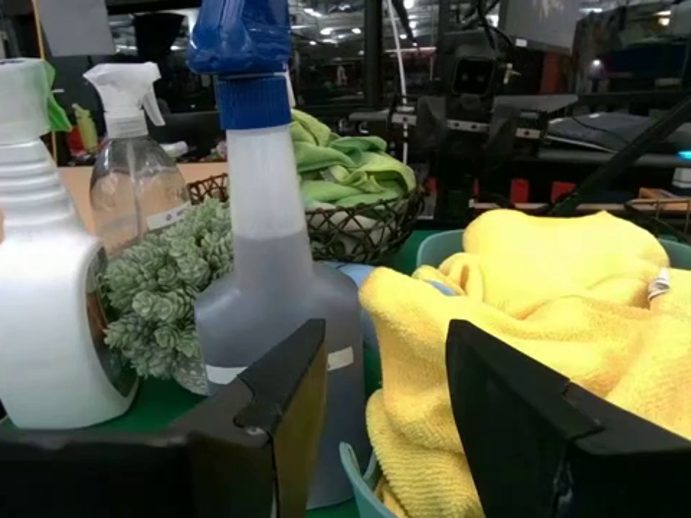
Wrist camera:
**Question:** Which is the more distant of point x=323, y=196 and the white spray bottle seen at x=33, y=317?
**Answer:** point x=323, y=196

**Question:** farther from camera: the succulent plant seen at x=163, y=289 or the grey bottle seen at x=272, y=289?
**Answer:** the succulent plant

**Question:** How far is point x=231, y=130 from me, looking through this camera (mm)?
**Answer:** 214 mm

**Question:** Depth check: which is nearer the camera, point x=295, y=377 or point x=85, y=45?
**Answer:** point x=295, y=377

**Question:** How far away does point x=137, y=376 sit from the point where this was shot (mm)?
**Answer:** 375 mm

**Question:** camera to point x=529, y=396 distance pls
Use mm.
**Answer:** 69 mm

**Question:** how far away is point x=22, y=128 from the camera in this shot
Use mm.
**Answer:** 295 mm

